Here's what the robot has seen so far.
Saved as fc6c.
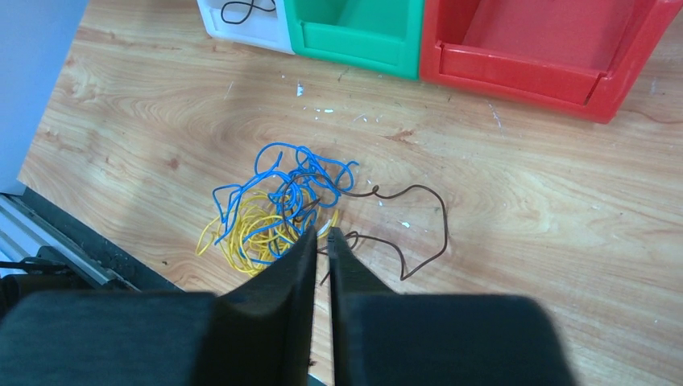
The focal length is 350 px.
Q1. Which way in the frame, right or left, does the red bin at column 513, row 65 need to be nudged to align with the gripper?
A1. left

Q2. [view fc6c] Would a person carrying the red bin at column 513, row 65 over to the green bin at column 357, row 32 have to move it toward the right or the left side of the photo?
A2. left

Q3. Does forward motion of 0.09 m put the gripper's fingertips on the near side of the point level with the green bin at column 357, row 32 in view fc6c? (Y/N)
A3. Y

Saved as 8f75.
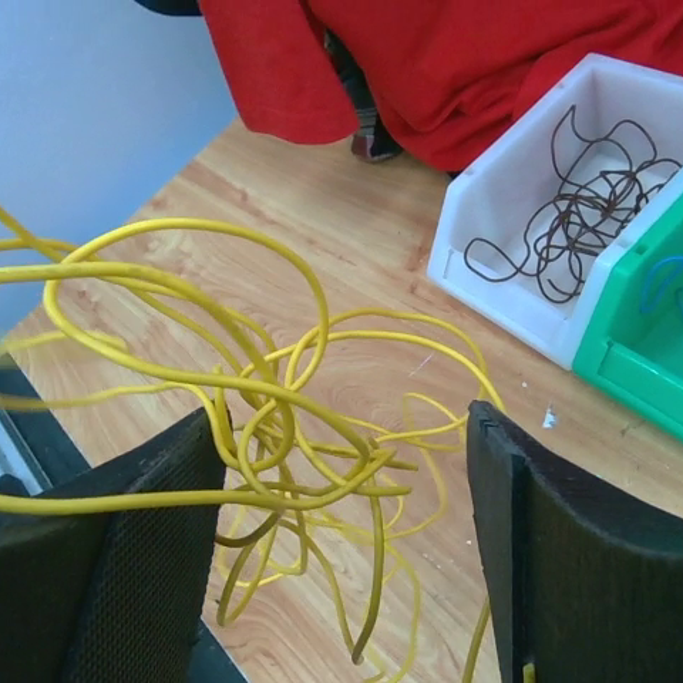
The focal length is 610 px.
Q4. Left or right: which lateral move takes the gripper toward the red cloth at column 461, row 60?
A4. right

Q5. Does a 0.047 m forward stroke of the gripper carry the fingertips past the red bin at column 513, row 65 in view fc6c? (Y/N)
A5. N

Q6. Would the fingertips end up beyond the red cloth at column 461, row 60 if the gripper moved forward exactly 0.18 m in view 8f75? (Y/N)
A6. N

